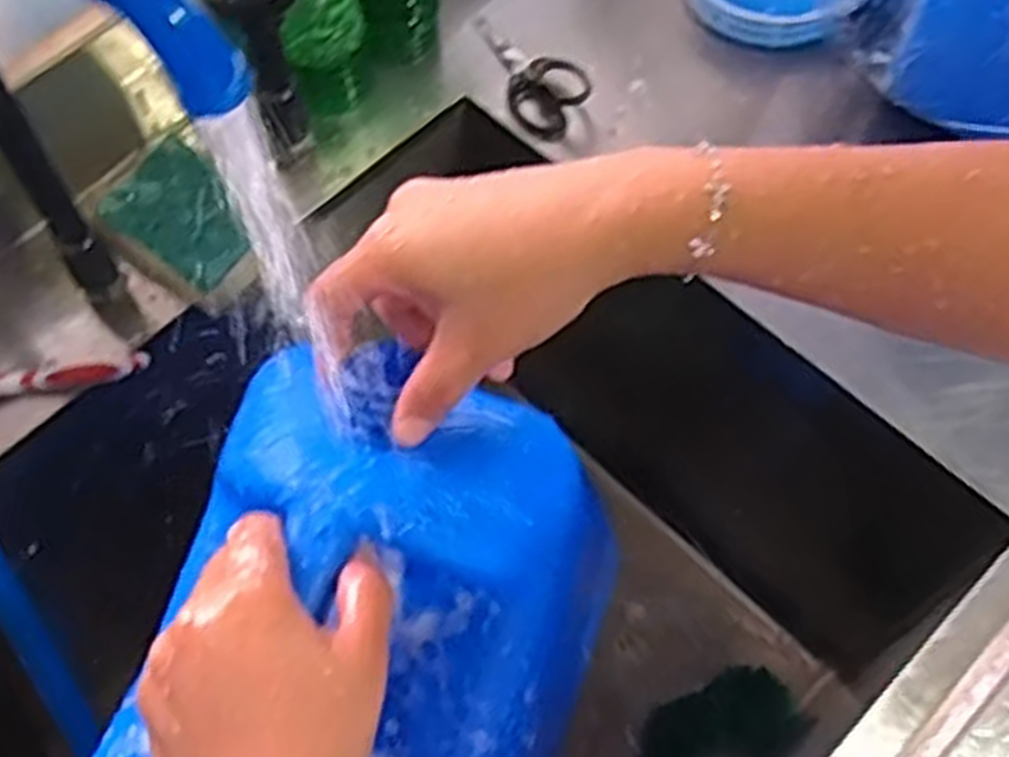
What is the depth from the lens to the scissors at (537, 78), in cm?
69.9
